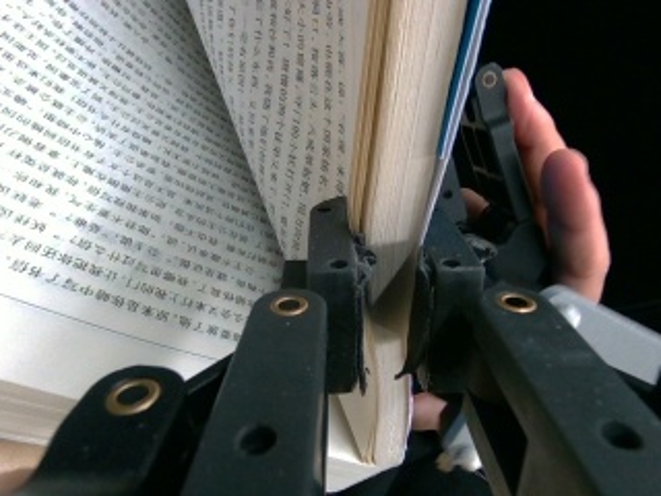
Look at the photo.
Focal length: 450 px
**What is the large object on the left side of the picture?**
An open book

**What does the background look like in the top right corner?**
Plain and black

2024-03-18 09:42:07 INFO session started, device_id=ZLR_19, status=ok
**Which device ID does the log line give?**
The log line gives the device ID as ZLR_19.

**From where this photo was taken, how far away is the spot at column 25, row 290, in centimetres? Leave out the unit.**
13.2

**camera to the spot at column 215, row 166 distance pls
Give it in centimetres. Leave out the unit.**
21.8

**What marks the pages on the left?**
They are covered in lines of small, dark printed Chinese characters.

